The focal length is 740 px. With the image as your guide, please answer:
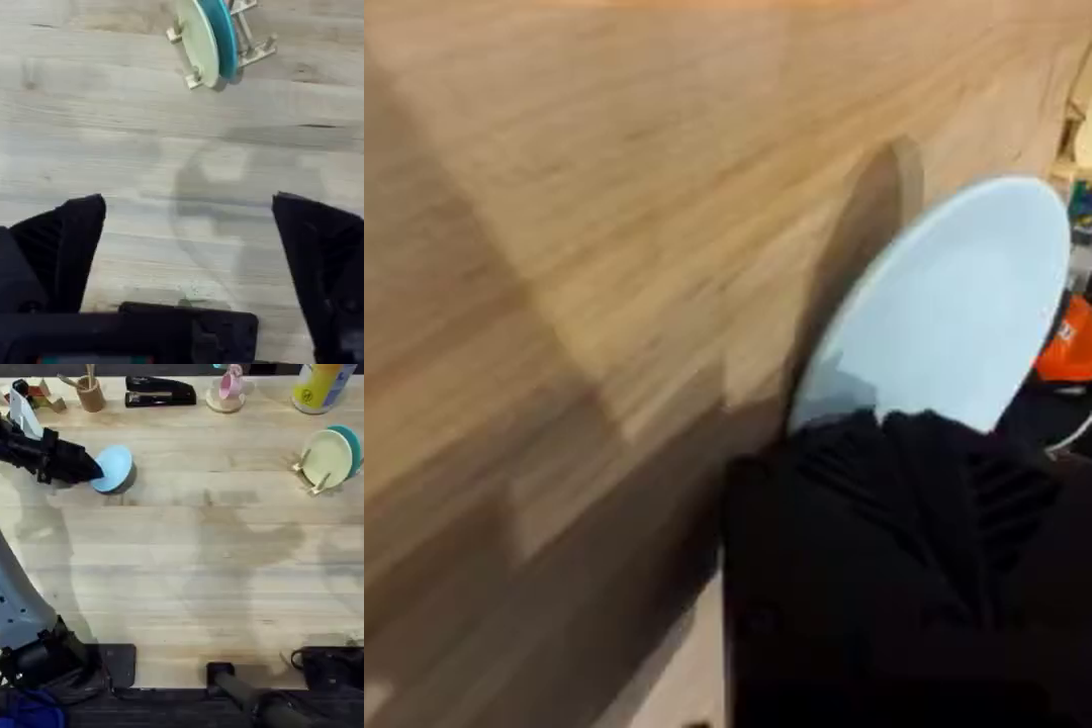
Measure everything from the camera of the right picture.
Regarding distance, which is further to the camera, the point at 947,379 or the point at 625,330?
the point at 947,379

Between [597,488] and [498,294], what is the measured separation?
4.2 centimetres

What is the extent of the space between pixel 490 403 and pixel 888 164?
144mm

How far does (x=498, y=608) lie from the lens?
9.9 cm

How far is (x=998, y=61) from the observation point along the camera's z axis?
280 millimetres

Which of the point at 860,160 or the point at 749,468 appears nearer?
the point at 749,468

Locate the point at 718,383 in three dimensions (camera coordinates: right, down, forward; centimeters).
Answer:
(-0.2, 0.4, 14.2)

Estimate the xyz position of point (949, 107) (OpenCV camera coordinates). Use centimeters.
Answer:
(7.0, -8.1, 23.6)

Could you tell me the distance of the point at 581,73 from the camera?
3.24 inches

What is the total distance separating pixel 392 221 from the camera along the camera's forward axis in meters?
0.066

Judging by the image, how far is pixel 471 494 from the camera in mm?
87

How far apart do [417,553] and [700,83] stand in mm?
72

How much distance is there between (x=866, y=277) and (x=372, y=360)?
13.5 centimetres

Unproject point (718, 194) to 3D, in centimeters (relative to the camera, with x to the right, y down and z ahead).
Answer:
(-0.1, -2.7, 11.9)

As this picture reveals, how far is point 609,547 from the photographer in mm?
122

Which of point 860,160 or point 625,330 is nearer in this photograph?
point 625,330

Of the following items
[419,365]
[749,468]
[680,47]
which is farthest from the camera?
[749,468]

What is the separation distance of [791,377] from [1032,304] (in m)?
0.085

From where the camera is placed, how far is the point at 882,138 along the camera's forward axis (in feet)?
0.606

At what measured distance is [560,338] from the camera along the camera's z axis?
93 millimetres

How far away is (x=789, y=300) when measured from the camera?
0.166 metres

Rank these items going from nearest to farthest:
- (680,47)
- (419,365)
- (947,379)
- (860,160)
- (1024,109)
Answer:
(419,365) < (680,47) < (860,160) < (947,379) < (1024,109)

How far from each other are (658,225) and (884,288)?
95 mm
